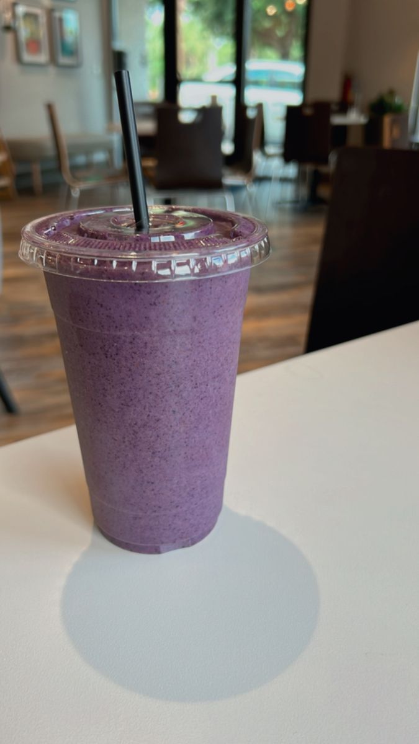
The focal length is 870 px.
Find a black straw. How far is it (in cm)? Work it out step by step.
Location: (131, 149)
Edges: (121, 70), (143, 230)
Size in the image = √((143 − 121)² + (230 − 70)²) = 162 px
Actual size ≈ 7.0 cm
Distance from the camera = focal length × actual size ÷ size in the image = 870 × 7.0 ÷ 162 = 37.6 cm
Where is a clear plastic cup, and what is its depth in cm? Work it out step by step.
Location: (151, 358)
Edges: (151, 209), (159, 551)
Size in the image = √((159 − 151)² + (551 − 209)²) = 342 px
Actual size ≈ 15.6 cm
Distance from the camera = focal length × actual size ÷ size in the image = 870 × 15.6 ÷ 342 = 39.7 cm
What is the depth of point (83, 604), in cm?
40.1
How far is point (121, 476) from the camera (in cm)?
41.7
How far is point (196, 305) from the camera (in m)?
0.379
